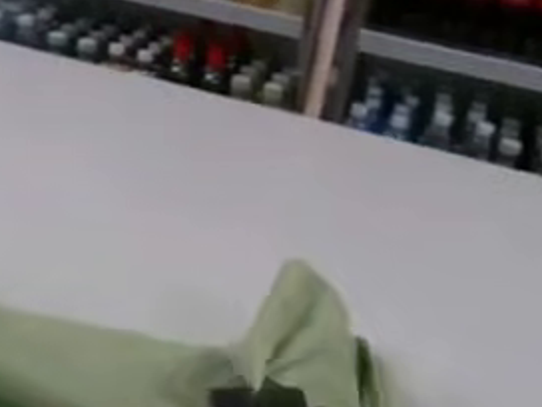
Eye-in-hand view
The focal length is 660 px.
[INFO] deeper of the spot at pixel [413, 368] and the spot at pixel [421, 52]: the spot at pixel [421, 52]
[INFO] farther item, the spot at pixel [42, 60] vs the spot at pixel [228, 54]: the spot at pixel [228, 54]
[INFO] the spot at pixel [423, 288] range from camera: 42 centimeters
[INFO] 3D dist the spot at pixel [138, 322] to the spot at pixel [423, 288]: 18 centimeters
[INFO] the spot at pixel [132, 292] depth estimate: 37 centimeters
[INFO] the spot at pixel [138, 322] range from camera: 35 centimeters
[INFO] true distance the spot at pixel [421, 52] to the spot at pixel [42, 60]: 79 centimeters
